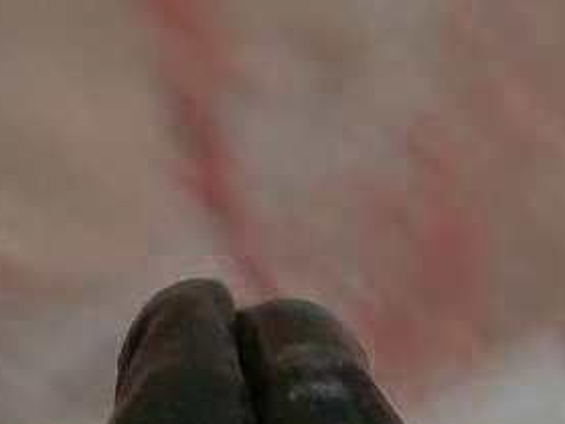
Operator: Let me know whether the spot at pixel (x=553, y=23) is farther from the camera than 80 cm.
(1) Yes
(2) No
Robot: 2
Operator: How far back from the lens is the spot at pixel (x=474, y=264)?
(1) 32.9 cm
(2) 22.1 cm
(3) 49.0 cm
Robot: 3
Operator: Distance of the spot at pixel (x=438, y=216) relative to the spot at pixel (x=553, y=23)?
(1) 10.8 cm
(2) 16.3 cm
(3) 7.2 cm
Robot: 1
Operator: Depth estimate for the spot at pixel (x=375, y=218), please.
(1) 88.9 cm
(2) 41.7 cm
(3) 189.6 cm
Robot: 2
